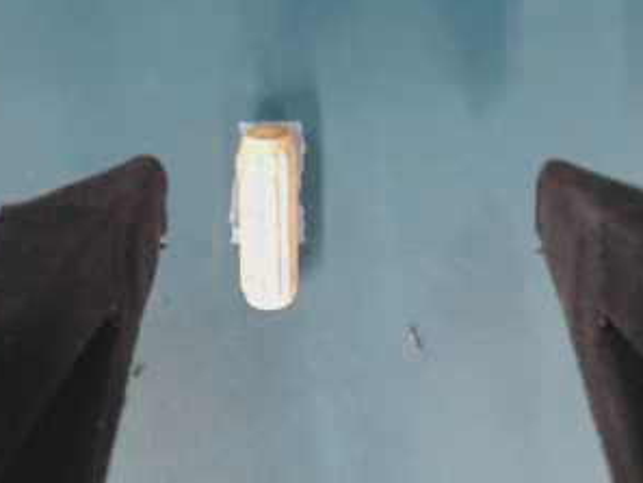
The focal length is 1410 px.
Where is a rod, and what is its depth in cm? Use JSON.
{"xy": [267, 217], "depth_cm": 18.3}
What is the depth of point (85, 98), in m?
0.186
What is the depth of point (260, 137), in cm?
18.1
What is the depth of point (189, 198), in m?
0.191
